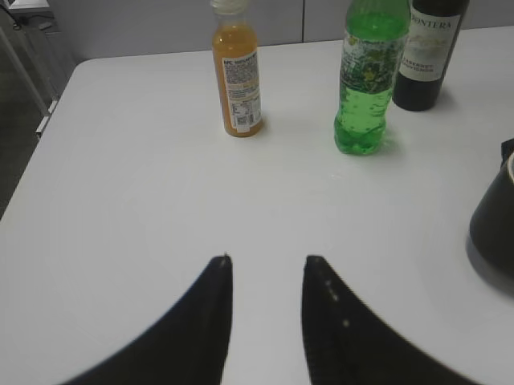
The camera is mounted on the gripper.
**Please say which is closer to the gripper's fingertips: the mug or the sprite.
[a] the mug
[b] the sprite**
a

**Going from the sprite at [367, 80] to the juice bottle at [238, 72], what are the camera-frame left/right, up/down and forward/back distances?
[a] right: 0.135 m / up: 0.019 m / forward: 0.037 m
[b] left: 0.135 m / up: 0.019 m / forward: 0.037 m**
b

